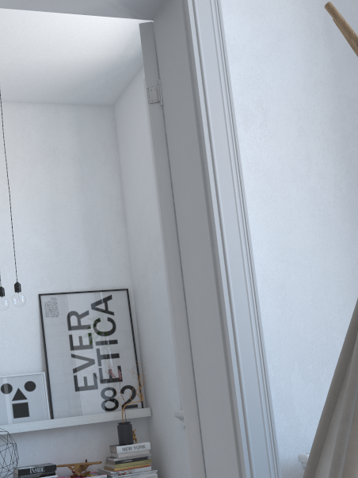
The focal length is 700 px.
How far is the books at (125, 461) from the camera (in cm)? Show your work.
Edges: (106, 461), (150, 460)
True size ≈ 29.0 cm
Apparent size = √((150 − 106)² + (461 − 460)²) = 44 px
Distance = focal length × true size ÷ apparent size = 700 × 29.0 ÷ 44 = 461.4 cm
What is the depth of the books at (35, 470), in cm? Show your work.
Edges: (13, 474), (56, 468)
True size ≈ 26.4 cm
Apparent size = √((56 − 13)² + (474 − 468)²) = 43 px
Distance = focal length × true size ÷ apparent size = 700 × 26.4 ÷ 43 = 429.8 cm
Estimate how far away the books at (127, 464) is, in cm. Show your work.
Edges: (104, 466), (151, 463)
True size ≈ 30.6 cm
Apparent size = √((151 − 104)² + (466 − 463)²) = 47 px
Distance = focal length × true size ÷ apparent size = 700 × 30.6 ÷ 47 = 455.7 cm
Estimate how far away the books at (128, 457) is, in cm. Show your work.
Edges: (107, 460), (150, 454)
True size ≈ 28.6 cm
Apparent size = √((150 − 107)² + (460 − 454)²) = 43 px
Distance = focal length × true size ÷ apparent size = 700 × 28.6 ÷ 43 = 465.6 cm
